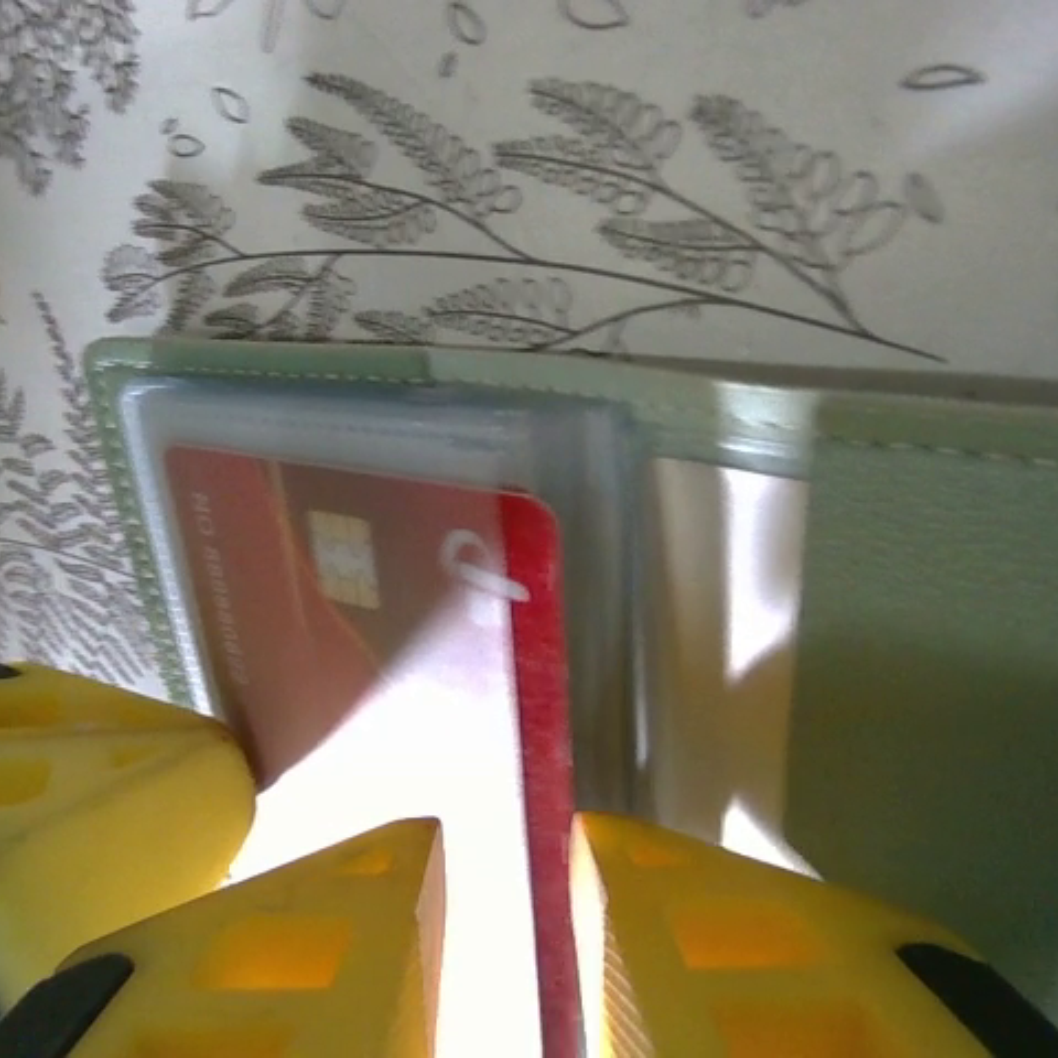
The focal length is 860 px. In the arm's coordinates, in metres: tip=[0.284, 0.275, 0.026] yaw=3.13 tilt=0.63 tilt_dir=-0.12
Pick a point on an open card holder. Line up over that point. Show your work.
Open card holder: at (979, 640)
Where the gripper would land: (523, 843)
Gap right in the image ≈ 0.039 m
Gap up in the image ≈ 0.032 m
Image right, in the arm's axes = (cos(yaw), sin(yaw)) = (cos(3.13), sin(3.13)) = (-1.000, 0.012)
Image up, in the arm's axes = (-sin(yaw), cos(yaw)) = (-0.012, -1.000)
Move = gap right · image right + gap up · image up = 0.039 · (-1.000, 0.012) + 0.032 · (-0.012, -1.000) = (-0.039, -0.032) m
Goal = tip + move = (0.284, 0.275) + (-0.039, -0.032) = (0.245, 0.243) m
Distance to move = √((-0.039)² + (-0.032)²) = 0.050 m
Already lined up (within 0.02 m)? 0.050 ≥ 0.02, so no
